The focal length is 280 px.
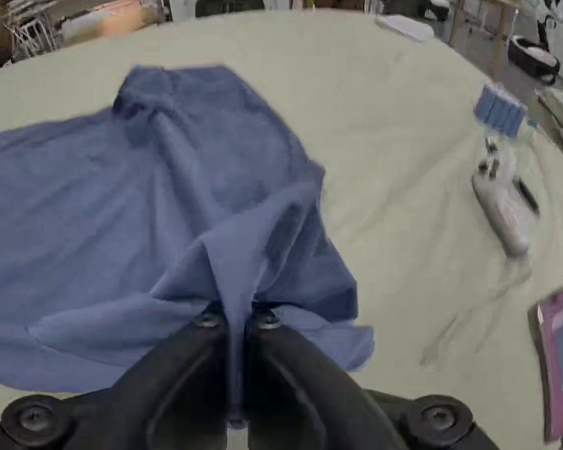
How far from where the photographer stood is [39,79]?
0.484 meters

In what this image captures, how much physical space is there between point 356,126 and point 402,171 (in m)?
0.092

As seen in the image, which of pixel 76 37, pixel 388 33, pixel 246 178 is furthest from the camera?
pixel 76 37

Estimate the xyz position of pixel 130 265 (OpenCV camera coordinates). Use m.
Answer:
(-0.137, 0.042, 0.233)

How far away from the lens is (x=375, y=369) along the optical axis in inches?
7.88

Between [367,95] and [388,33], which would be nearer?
[367,95]

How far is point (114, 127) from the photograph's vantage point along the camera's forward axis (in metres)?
0.326

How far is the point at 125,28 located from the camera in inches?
44.19

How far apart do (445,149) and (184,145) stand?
347 mm

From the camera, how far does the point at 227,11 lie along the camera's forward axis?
42.20 inches

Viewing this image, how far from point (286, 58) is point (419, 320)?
49.4 cm

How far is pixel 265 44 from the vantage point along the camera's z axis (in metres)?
0.528

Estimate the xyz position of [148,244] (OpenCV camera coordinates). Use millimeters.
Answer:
(-125, 22, 246)

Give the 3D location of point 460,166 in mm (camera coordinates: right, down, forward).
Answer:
(244, -68, 329)

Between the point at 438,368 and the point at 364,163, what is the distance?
0.231 meters

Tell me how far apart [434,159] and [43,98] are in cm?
74.4

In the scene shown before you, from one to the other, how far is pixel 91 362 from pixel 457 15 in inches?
112.70

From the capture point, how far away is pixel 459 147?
13.85 inches

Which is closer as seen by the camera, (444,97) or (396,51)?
(444,97)

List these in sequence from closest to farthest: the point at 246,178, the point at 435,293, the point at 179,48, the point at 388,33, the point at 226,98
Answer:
the point at 435,293 → the point at 246,178 → the point at 226,98 → the point at 179,48 → the point at 388,33

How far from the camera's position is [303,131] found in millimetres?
348

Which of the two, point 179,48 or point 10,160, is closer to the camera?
point 10,160

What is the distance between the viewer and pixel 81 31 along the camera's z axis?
1.222 m
